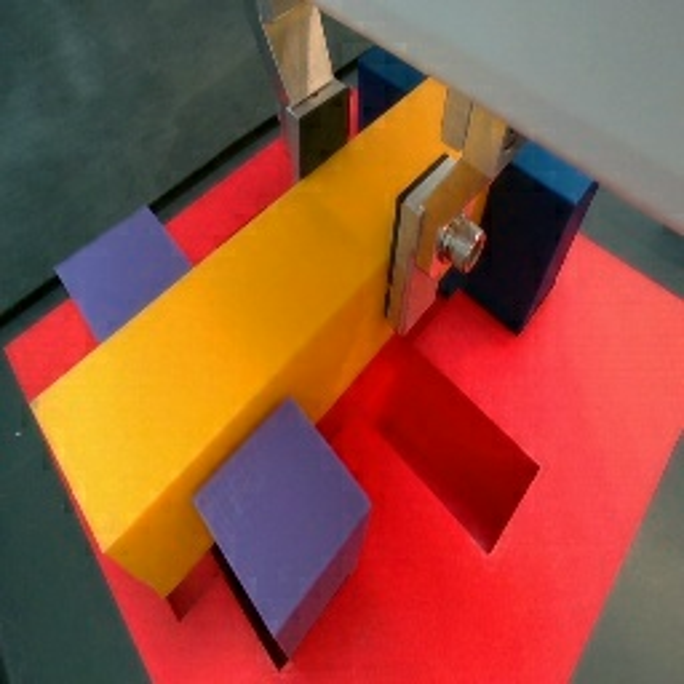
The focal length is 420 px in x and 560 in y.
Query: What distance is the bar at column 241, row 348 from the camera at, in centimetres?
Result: 10.4
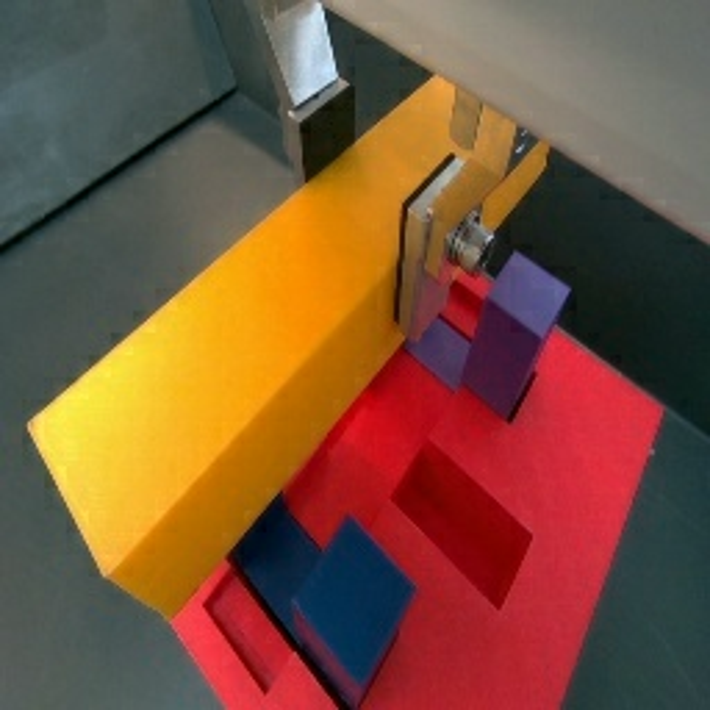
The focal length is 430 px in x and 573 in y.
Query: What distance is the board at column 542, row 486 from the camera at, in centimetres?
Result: 21.8
